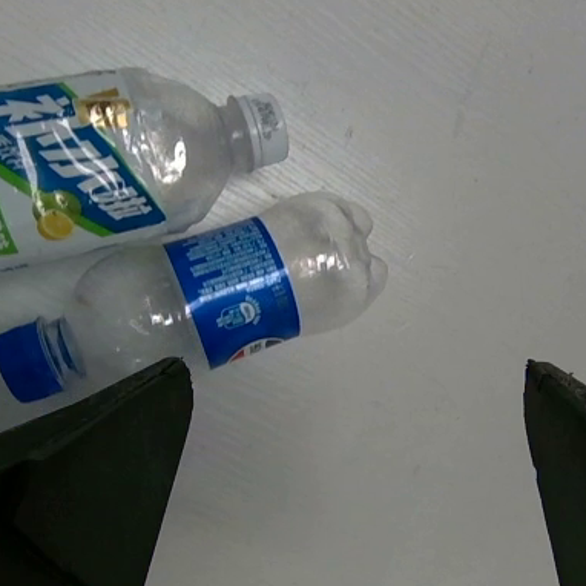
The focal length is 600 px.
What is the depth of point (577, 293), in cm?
38.0
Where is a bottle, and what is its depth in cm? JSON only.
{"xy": [39, 171], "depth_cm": 20.1}
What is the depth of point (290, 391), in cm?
31.2
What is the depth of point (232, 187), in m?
0.29
